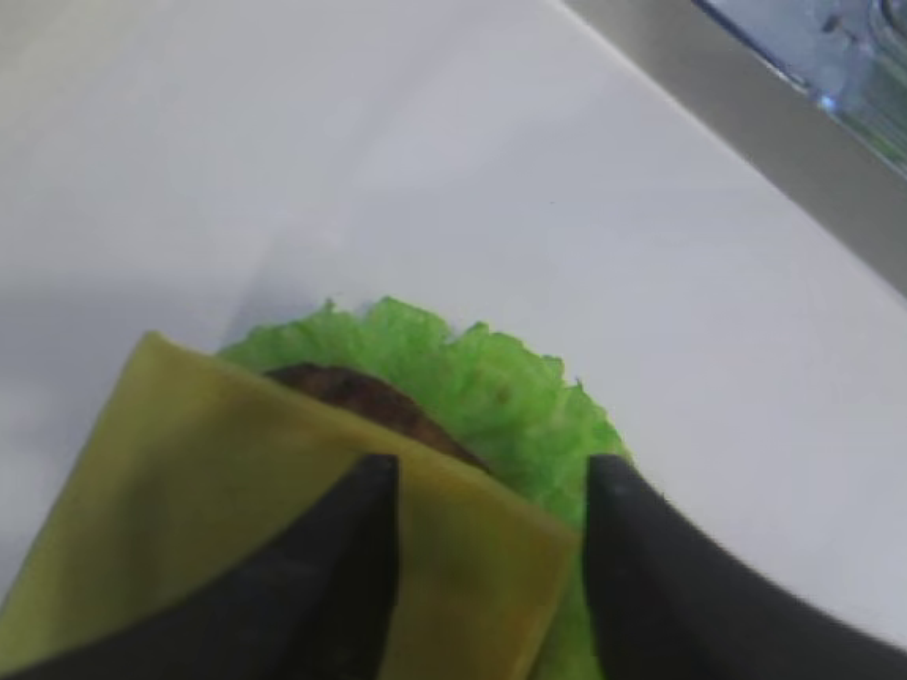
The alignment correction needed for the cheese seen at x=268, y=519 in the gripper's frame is 0.040 m to the left and 0.011 m down.
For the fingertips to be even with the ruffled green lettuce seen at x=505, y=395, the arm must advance 0.045 m.
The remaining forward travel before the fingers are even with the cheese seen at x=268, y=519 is 0.016 m.
